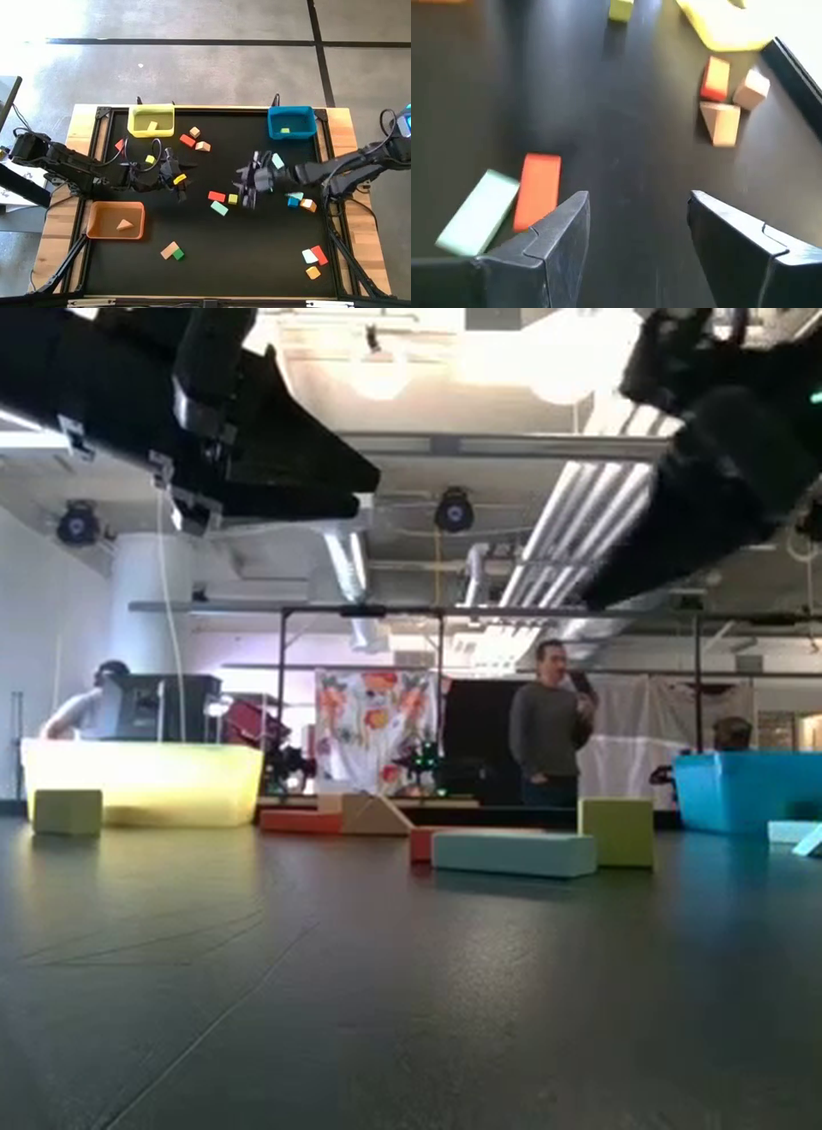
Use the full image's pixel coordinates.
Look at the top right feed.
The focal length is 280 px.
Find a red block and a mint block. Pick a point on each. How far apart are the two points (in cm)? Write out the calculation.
Red block: pixel (539, 190), depth ≈ 22.4 cm
Mint block: pixel (478, 212), depth ≈ 20.7 cm
Offset across the image ≈ 4.3 cm
Depth offset = 22.4 - 20.7 = 1.7 cm
Straight-line distance = √(offset across the image² + depth offset²) = √(4.3² + 1.7²) = 4.6 cm
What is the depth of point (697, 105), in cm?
34.2
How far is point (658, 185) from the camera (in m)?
0.27
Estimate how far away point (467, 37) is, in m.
0.31
